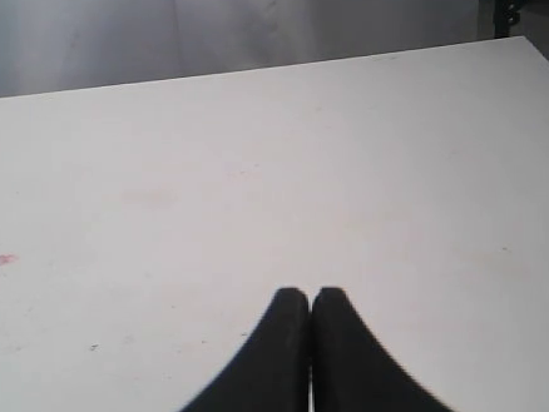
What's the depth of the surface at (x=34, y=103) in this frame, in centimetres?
Looks like 66.8 cm.
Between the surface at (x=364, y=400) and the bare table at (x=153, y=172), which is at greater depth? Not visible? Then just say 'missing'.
The bare table at (x=153, y=172) sits farther back.
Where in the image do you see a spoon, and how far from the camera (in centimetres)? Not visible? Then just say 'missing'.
missing
